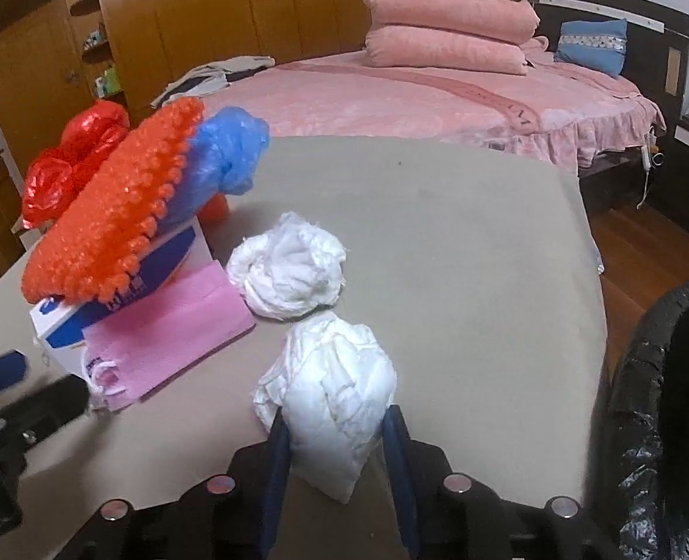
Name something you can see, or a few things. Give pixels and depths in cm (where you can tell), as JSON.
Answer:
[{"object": "beige table", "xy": [455, 251], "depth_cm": 21.2}, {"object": "crumpled white tissue wad", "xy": [331, 386], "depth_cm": 10.9}, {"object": "wooden wardrobe", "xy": [197, 10]}, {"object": "blue plastic bag", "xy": [228, 149], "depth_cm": 16.4}, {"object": "pink bed", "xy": [426, 93], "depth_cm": 77.9}]

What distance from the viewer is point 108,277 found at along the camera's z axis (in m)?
0.108

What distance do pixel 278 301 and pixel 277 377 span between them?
6.1 centimetres

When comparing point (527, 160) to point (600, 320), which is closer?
point (600, 320)

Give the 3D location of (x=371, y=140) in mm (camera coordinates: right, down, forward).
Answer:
(29, -154, 377)

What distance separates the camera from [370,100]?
0.740m

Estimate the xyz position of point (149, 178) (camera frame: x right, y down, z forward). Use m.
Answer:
(-0.071, -0.040, 0.117)

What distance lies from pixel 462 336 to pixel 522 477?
7.2 cm

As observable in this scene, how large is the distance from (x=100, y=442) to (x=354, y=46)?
370.4 cm

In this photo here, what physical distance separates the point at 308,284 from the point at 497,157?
262 millimetres

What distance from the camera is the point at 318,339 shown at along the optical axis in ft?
0.393

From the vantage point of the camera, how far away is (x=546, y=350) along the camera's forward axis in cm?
14.9

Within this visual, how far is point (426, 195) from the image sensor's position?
0.270 metres

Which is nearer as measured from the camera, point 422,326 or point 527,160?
point 422,326

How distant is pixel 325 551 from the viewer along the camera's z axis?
0.096m

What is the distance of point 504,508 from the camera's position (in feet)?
0.204

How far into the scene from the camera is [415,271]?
7.92 inches

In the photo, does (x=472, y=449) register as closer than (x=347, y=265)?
Yes
